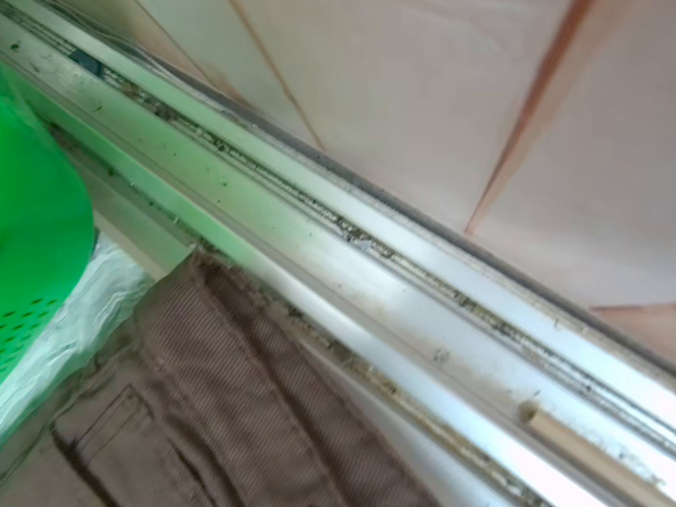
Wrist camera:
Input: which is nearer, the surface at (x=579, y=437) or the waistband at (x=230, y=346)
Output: I'd say the waistband at (x=230, y=346).
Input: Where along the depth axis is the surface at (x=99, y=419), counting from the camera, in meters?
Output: About 0.154 m.
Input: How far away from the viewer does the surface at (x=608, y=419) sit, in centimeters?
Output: It's 18.5 cm away.
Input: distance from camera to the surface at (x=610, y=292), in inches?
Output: It's roughly 6.1 in from the lens.
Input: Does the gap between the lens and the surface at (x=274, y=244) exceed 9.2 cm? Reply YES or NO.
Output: YES.
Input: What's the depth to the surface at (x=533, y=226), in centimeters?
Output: The depth is 13.8 cm.
